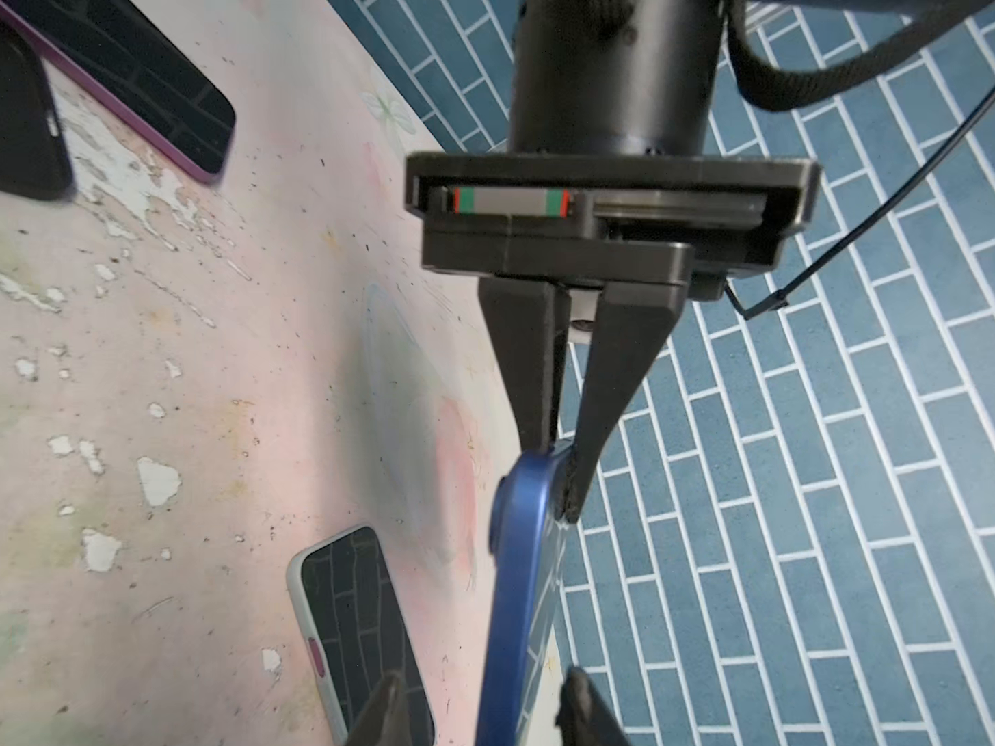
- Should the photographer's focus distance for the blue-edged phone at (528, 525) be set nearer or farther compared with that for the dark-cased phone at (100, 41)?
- Nearer
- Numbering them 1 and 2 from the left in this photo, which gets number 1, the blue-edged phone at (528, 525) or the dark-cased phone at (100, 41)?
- The dark-cased phone
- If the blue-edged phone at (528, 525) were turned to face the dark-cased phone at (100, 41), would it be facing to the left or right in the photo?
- Left
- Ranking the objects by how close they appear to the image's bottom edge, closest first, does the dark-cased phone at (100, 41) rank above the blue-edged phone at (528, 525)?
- No
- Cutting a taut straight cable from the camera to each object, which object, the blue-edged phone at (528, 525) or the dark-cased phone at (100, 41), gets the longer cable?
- The dark-cased phone
